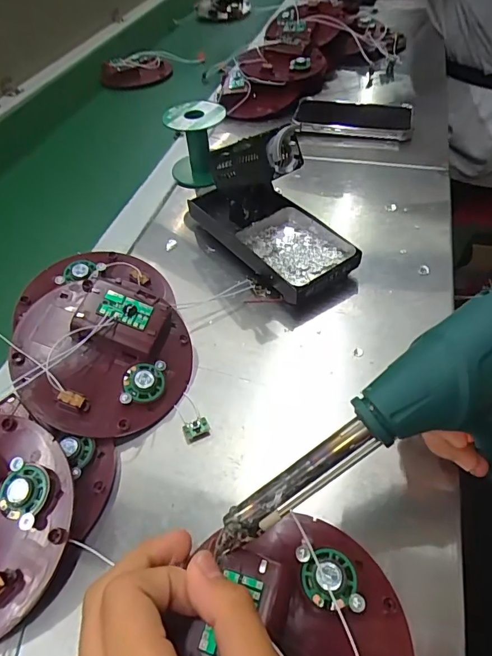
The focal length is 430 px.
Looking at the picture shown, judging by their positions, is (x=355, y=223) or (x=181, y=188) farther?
(x=181, y=188)

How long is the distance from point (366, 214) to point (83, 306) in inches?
11.41

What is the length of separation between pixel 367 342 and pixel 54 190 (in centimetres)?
99.0

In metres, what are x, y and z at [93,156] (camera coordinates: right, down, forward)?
(-0.357, -0.401, 1.016)

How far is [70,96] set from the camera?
34.60 inches

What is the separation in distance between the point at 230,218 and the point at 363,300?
159mm

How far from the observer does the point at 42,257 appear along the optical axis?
1159 mm

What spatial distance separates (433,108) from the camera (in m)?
0.80

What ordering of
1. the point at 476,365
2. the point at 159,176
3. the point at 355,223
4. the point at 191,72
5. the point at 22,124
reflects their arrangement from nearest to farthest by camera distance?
1. the point at 476,365
2. the point at 355,223
3. the point at 159,176
4. the point at 191,72
5. the point at 22,124

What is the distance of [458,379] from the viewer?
188 mm

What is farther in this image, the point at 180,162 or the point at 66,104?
the point at 66,104

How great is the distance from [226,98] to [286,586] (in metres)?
0.60

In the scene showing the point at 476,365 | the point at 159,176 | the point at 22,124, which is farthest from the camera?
the point at 22,124

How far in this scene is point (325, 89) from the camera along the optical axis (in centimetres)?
74.9

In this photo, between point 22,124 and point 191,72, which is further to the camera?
point 22,124

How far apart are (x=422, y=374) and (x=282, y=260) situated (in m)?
0.21

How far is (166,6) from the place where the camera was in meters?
0.89

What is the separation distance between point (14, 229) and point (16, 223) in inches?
0.65

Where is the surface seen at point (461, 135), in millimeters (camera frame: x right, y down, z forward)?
(398, -355, 800)

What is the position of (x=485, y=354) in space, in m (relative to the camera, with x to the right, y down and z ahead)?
(0.103, 0.011, 0.186)

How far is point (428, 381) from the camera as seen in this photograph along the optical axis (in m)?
0.19

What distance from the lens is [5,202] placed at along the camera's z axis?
1040 millimetres

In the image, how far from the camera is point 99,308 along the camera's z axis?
12.15 inches
